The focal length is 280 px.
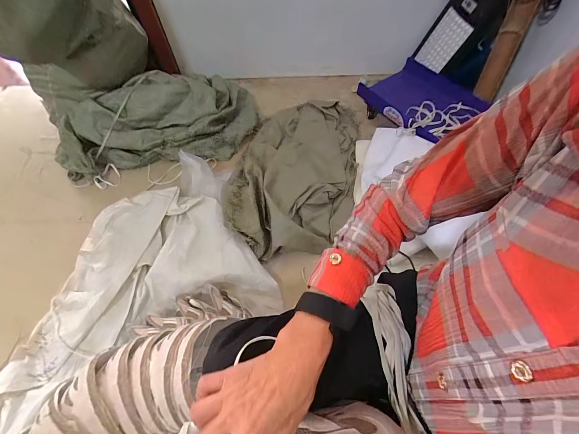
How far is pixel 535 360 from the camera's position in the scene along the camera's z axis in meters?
0.18

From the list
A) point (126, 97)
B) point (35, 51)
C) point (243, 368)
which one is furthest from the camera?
point (126, 97)

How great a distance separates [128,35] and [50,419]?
117.6 centimetres

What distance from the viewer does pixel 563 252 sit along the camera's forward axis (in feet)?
0.55

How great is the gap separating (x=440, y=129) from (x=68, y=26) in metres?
1.26

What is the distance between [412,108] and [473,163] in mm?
1052

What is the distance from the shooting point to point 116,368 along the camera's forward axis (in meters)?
0.43

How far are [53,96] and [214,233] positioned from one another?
900mm

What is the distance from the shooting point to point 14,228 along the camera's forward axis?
3.082ft

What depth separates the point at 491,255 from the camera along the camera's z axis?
0.669 feet

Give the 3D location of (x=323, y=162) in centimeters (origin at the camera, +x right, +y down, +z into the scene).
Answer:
(12.4, -20.3, 105.1)

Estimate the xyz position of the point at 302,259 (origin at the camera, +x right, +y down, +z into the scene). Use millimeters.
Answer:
(38, 130, 856)

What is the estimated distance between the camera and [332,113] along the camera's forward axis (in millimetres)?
1139

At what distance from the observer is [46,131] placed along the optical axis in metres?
1.14

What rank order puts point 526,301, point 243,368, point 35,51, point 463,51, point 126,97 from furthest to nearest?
point 463,51
point 126,97
point 35,51
point 243,368
point 526,301

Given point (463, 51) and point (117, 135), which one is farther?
point (463, 51)

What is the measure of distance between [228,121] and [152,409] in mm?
954

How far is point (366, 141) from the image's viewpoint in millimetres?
1131

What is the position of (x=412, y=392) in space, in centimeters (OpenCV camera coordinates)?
(13.1, 18.7, 30.2)

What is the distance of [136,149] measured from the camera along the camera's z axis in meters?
1.06

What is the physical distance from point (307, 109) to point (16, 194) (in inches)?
43.41

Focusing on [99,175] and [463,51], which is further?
[463,51]

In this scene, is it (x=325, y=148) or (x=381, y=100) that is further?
(x=381, y=100)
